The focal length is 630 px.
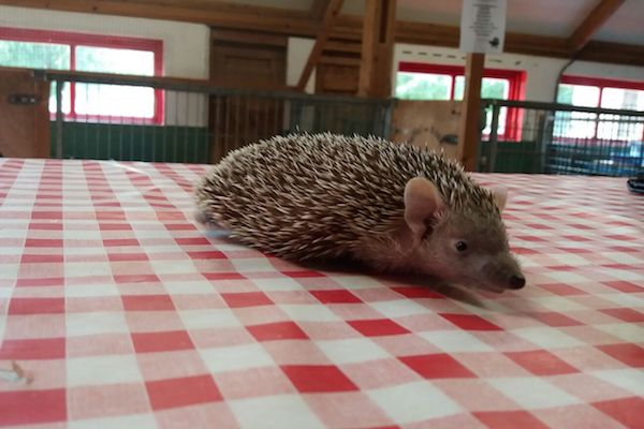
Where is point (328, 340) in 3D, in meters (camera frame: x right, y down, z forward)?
(0.01, 0.11, 0.57)

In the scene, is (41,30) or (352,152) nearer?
(352,152)

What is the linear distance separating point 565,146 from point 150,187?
3.99 meters

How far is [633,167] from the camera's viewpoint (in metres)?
4.40

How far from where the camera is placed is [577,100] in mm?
7754

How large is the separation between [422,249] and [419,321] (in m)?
0.16

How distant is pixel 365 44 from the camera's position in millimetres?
4000

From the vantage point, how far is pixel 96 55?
230 inches

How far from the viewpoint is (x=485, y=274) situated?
72 cm

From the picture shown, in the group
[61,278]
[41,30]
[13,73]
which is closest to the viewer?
[61,278]

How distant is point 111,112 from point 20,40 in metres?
1.10

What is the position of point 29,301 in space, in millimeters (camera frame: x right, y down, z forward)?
(-288, 86, 620)

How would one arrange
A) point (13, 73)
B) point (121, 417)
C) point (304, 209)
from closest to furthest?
point (121, 417)
point (304, 209)
point (13, 73)

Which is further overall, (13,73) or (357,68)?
(357,68)

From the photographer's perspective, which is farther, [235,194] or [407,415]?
[235,194]

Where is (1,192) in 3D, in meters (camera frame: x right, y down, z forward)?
(-0.65, -0.04, 1.27)

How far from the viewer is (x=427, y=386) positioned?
0.48 m

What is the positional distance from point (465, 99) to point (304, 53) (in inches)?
147

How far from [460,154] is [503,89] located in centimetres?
498

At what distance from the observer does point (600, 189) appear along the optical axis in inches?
79.5

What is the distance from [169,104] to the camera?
19.5 feet

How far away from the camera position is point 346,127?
4.05m

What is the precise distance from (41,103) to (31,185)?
3.67m
